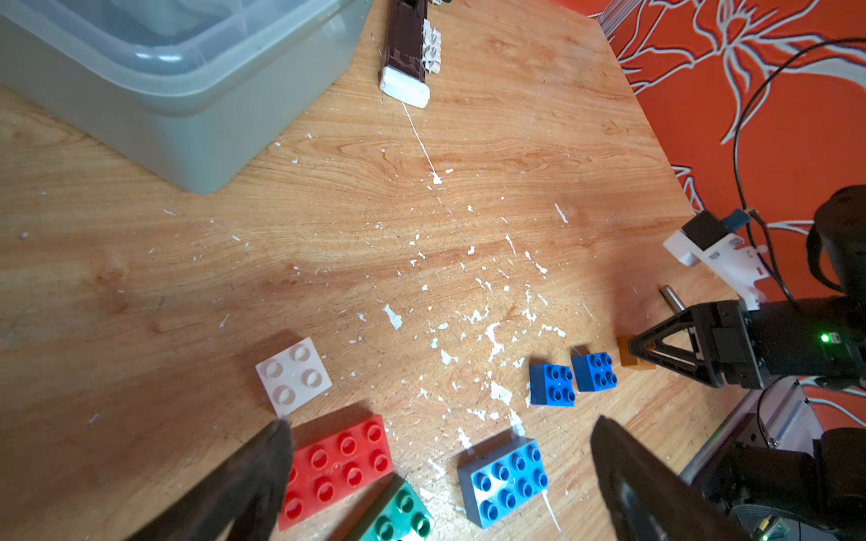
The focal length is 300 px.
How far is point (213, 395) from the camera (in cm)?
17.5
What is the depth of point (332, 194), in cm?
25.1
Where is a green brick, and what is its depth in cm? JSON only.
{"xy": [398, 517], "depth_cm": 18.1}
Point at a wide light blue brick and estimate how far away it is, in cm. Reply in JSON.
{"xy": [503, 478], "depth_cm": 21.5}
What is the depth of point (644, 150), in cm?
56.0
